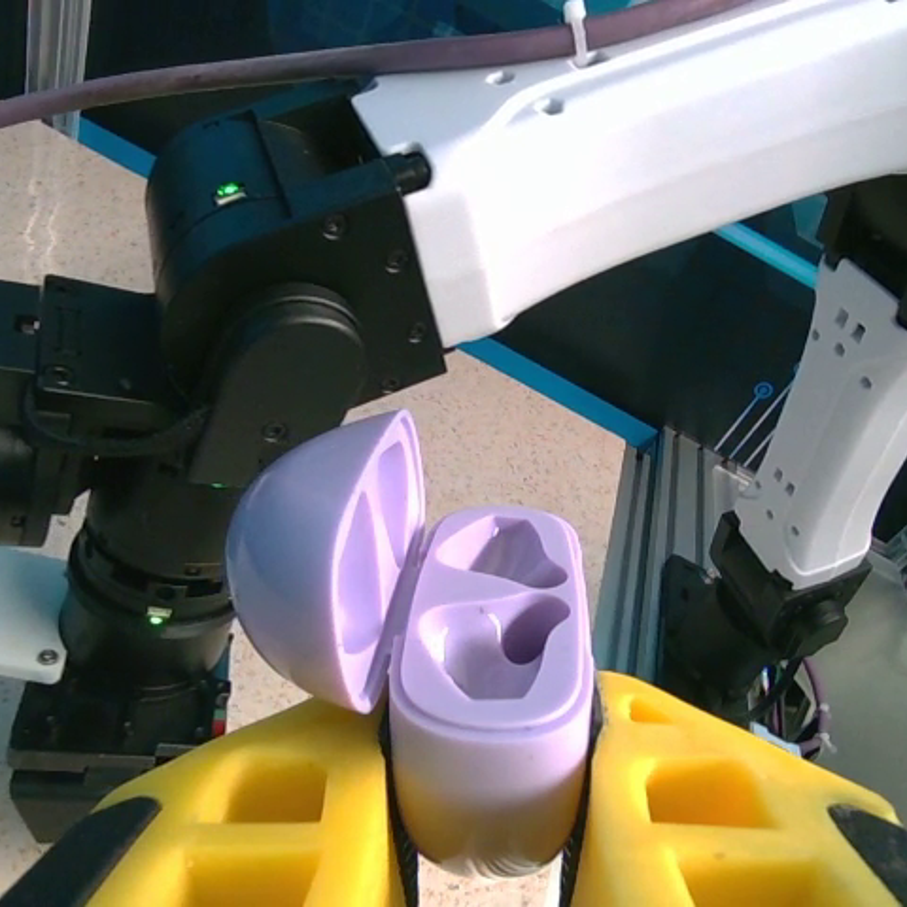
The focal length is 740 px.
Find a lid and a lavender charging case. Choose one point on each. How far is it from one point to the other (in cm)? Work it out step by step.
Lid: at (325, 528), depth ≈ 7.1 cm
Lavender charging case: at (462, 618), depth ≈ 7.9 cm
Gap across the image ≈ 1.7 cm
Depth gap = 7.9 - 7.1 = 0.8 cm
Distance = √(gap across the image² + depth gap²) = √(1.7² + 0.8²) = 1.9 cm
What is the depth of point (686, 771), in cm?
7.0
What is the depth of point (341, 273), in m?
0.167
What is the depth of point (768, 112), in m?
0.189
